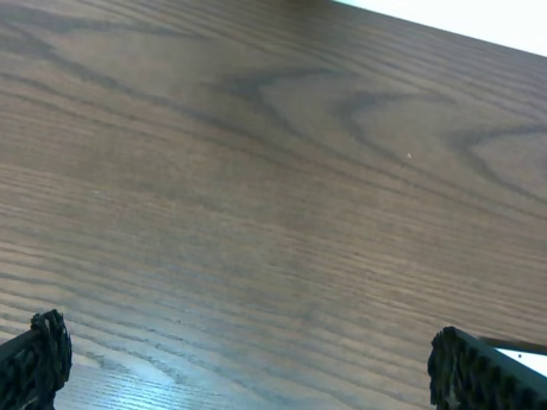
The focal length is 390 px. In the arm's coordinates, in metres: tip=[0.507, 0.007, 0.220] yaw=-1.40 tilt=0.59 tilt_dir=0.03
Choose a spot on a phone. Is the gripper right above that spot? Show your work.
Phone: at (534, 355)
Going straight down, the gripper lands at: (222, 290)
Offset right in the picture ~ 0.264 m
Offset up in the picture ~ -0.054 m
Picture right, in the arm's axes = (cos(yaw), sin(yaw)) = (cos(-1.40), sin(-1.40)) = (0.170, -0.985)
Picture up, in the arm's axes = (-sin(yaw), cos(yaw)) = (0.985, 0.170)
Move = offset right * picture right + offset up * picture up = 0.264 * (0.170, -0.985) + (-0.054) * (0.985, 0.170) = (-0.008, -0.269) m
Goal = tip + move = (0.507, 0.007) + (-0.008, -0.269) = (0.499, -0.262) m
Length of the move = sqrt((-0.008)**2 + (-0.269)**2) = 0.269 m
Lined up (within 0.02 m)? 0.269 >= 0.02, so no
